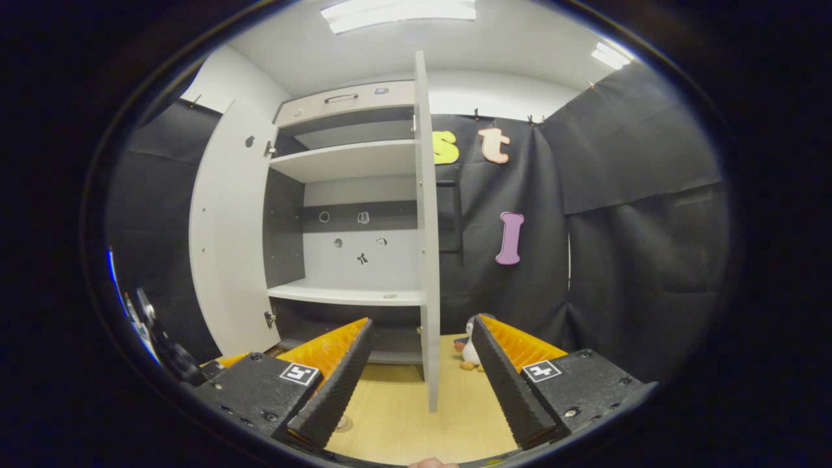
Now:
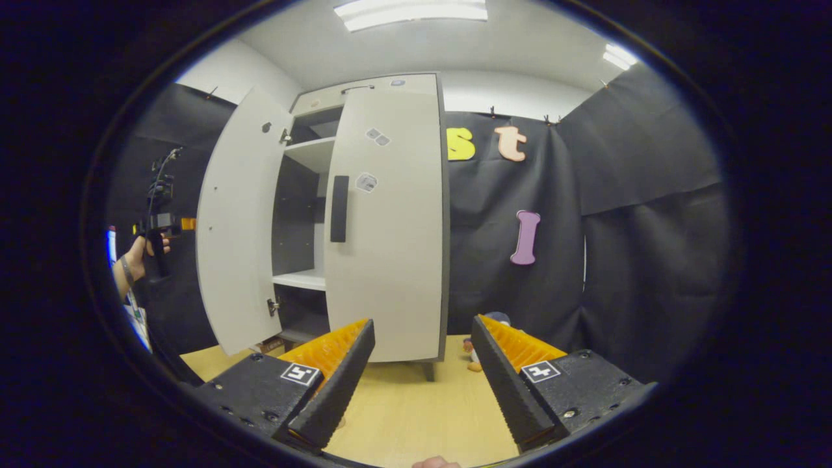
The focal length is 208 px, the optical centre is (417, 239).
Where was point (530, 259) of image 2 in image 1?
[515, 259]
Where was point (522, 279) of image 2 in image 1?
[507, 279]
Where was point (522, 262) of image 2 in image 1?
[507, 262]
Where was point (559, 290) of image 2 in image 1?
[545, 287]
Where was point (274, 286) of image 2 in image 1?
[270, 299]
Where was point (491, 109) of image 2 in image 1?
[475, 111]
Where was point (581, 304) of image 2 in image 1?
[567, 301]
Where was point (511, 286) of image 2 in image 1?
[497, 286]
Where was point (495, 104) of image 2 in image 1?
[479, 106]
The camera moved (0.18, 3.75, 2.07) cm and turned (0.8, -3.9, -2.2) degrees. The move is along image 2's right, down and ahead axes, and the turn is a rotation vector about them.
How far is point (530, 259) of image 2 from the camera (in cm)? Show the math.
In image 1: (515, 259)
Lens distortion: too large to triangulate
Estimated depth: about 93.5 cm
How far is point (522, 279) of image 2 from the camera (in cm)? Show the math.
In image 1: (507, 279)
Lens distortion: too large to triangulate
Estimated depth: about 94.2 cm
